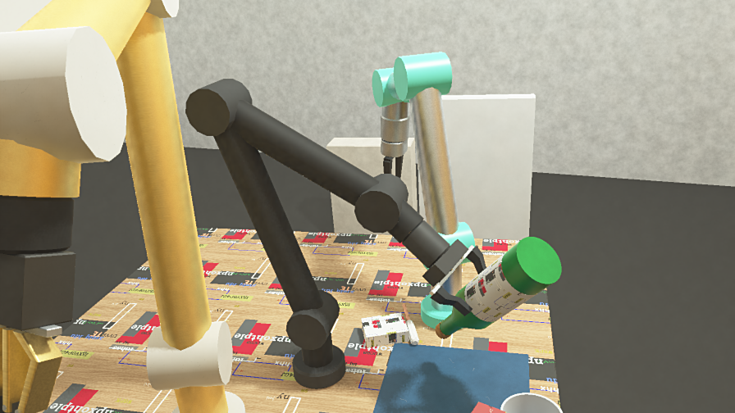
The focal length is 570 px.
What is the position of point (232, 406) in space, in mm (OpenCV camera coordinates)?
(-231, 342, 970)

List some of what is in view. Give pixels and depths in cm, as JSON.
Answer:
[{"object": "box", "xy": [385, 329], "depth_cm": 115.8}, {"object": "screwdriver", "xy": [411, 328], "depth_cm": 117.5}, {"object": "bottle", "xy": [504, 285], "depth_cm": 83.7}]

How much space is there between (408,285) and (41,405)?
3.298 ft

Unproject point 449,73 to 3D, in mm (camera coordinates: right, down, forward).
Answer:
(158, -259, 1101)

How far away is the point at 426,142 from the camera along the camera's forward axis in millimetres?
1114

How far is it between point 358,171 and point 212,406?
446 mm

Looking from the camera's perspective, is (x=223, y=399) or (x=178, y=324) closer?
(x=178, y=324)

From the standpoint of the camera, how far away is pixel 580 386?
208.7 centimetres

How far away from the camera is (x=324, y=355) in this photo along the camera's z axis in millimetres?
1044

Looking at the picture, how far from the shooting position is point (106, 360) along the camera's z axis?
116.8cm

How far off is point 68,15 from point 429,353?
867mm

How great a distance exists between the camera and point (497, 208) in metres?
2.181

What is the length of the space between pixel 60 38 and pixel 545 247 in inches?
26.64

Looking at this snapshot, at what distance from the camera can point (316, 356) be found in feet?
3.410

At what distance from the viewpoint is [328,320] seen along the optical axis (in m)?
1.013

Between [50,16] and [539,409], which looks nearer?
[50,16]

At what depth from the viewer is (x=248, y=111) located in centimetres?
90.0

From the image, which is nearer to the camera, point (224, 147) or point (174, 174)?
point (174, 174)
